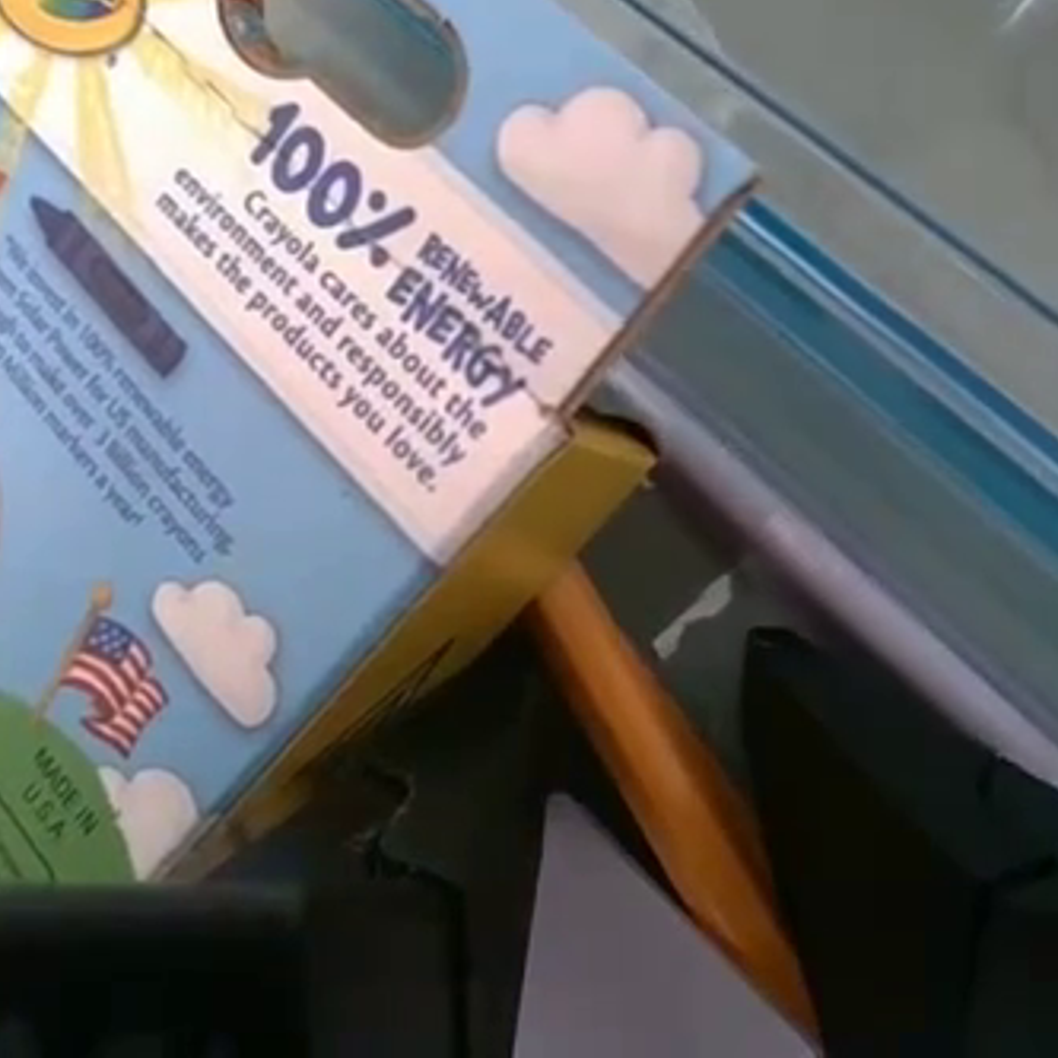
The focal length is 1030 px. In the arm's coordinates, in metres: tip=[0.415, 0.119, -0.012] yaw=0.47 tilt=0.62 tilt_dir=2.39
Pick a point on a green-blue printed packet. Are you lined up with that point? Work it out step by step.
Green-blue printed packet: at (125, 360)
Where the gripper would land, going straight down: (658, 667)
Error right in the image ≈ -0.034 m
Error up in the image ≈ 0.021 m
Image right, in the arm's axes = (cos(yaw), sin(yaw)) = (cos(0.47), sin(0.47)) = (0.892, 0.453)
Image up, in the arm's axes = (-sin(yaw), cos(yaw)) = (-0.453, 0.892)
Move = error right × image right + error up × image up = -0.034 × (0.892, 0.453) + 0.021 × (-0.453, 0.892) = (-0.040, 0.003) m
New position = tip + move = (0.415, 0.119) + (-0.040, 0.003) = (0.375, 0.122) m
Distance to move = √((-0.040)² + 0.003²) = 0.040 m
Lined up (within 0.02 m)? 0.040 ≥ 0.02, so no
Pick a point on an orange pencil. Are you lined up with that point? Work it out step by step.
Orange pencil: at (646, 748)
Where the gripper would land, going straight down: (658, 667)
Error right in the image ≈ 0.001 m
Error up in the image ≈ -0.009 m
Image right, in the arm's axes = (cos(yaw), sin(yaw)) = (cos(0.47), sin(0.47)) = (0.892, 0.453)
Image up, in the arm's axes = (-sin(yaw), cos(yaw)) = (-0.453, 0.892)
Move = error right × image right + error up × image up = 0.001 × (0.892, 0.453) + (-0.009) × (-0.453, 0.892) = (0.005, -0.008) m
New position = tip + move = (0.415, 0.119) + (0.005, -0.008) = (0.420, 0.111) m
Distance to move = √(0.005² + (-0.008)²) = 0.009 m
Lined up (within 0.02 m)? 0.009 < 0.02, so yes
